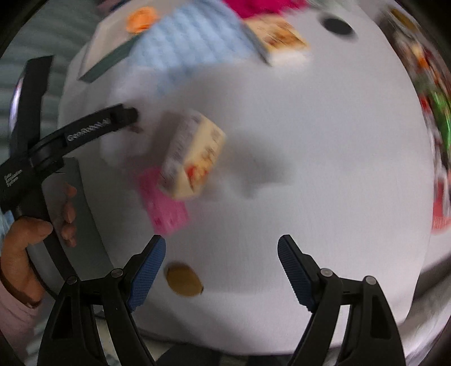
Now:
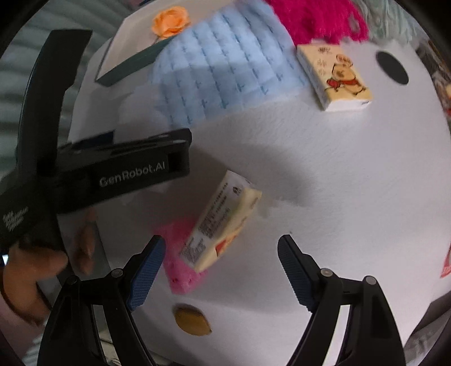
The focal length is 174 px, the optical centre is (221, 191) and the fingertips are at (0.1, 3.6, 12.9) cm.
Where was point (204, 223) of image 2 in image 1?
[173, 150]
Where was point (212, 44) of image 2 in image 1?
[175, 32]
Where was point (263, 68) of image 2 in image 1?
[217, 43]
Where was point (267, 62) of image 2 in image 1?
[220, 38]
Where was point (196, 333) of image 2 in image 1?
[188, 293]
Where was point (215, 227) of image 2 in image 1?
[182, 152]
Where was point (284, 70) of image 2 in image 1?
[235, 42]
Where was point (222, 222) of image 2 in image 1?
[188, 147]
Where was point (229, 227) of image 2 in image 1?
[195, 152]
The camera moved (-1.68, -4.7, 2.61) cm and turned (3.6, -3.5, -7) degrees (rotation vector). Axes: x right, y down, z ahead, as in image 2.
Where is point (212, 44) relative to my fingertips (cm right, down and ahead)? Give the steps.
In image 1: (175, 32)
Lens distortion: too large to triangulate
Estimated depth ≈ 15.2 cm
Right of the camera ≈ -1.1 cm
Down from the camera ≈ -17.6 cm
Offset = (right, down, depth) − fingertips = (-1.1, -17.6, 15.2) − (0.1, 3.6, 12.9) = (-1.2, -21.2, 2.3) cm
Would closing now pinch that exact spot? no
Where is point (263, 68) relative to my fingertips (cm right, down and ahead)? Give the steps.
In image 1: (217, 43)
Lens distortion: too large to triangulate
Estimated depth ≈ 14.7 cm
Right of the camera ≈ 4.5 cm
Down from the camera ≈ -13.2 cm
Offset = (right, down, depth) − fingertips = (4.5, -13.2, 14.7) − (0.1, 3.6, 12.9) = (4.4, -16.8, 1.8) cm
Would closing now pinch that exact spot? no
